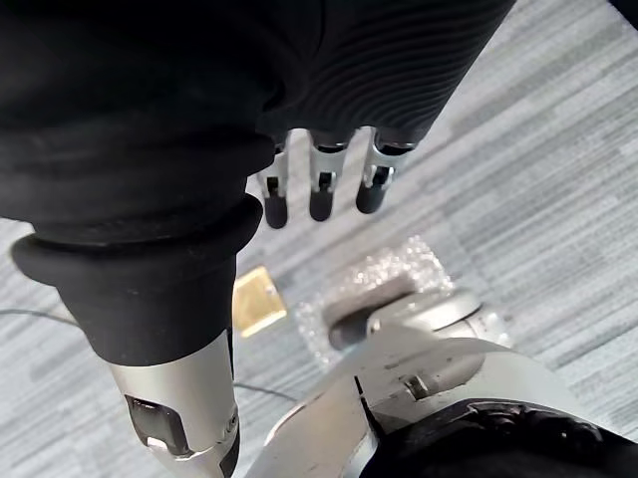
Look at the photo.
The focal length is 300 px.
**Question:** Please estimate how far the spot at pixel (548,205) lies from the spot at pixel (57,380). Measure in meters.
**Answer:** approximately 1.111 m

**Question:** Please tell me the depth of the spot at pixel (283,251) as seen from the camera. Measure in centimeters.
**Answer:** approximately 62.4 cm

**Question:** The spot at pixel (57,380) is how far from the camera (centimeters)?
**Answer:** approximately 69.3 cm

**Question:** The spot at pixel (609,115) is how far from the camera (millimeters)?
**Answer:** approximately 561 mm

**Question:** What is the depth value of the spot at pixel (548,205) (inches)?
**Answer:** approximately 22.5 in

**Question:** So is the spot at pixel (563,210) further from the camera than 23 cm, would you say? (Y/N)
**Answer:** Y

